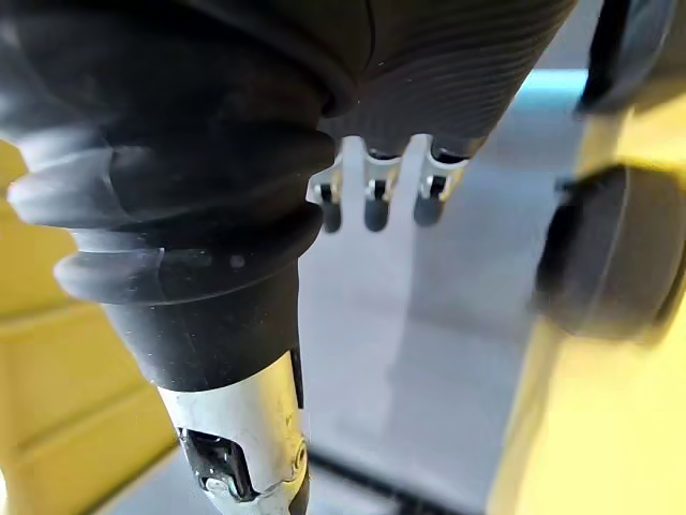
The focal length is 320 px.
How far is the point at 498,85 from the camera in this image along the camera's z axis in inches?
3.01

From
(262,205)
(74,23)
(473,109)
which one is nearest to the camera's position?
(74,23)

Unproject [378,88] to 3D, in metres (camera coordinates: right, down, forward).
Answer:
(0.010, -0.042, 0.076)

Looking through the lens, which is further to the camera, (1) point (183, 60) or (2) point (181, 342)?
(2) point (181, 342)

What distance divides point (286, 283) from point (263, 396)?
0.03 m

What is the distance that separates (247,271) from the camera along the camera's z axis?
2.37 inches

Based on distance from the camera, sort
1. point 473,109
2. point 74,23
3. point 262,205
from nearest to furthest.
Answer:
point 74,23
point 262,205
point 473,109

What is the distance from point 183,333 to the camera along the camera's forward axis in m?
0.07

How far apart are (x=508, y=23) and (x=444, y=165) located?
8.4 cm

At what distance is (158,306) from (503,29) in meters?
0.09

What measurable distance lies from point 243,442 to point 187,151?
7.0 cm

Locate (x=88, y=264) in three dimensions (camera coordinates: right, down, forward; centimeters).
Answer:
(-4.3, -0.1, 5.7)

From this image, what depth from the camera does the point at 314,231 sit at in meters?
0.07

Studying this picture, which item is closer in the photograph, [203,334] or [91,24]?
[91,24]

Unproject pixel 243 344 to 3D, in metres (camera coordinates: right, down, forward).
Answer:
(-0.020, 0.016, 0.071)

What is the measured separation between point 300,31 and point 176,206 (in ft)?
0.11

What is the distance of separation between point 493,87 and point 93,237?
0.09m

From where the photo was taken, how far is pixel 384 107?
84mm

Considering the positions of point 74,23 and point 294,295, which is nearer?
point 74,23

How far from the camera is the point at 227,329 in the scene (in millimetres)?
68

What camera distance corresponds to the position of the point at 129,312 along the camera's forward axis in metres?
0.06

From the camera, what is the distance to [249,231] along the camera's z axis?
60 mm

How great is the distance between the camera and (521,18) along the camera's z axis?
0.205ft
